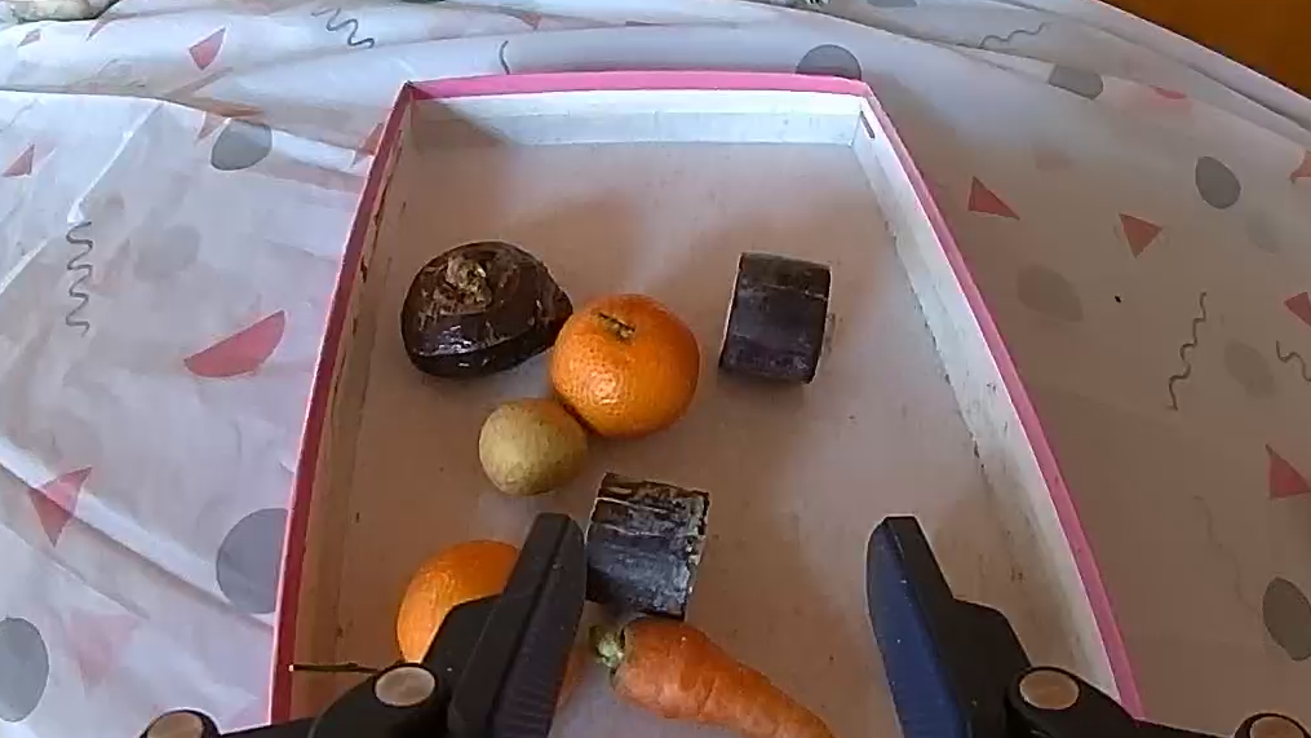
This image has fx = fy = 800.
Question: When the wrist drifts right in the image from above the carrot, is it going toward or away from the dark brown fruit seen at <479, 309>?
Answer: Away from

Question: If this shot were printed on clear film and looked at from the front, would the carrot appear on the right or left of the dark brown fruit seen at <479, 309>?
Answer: Right

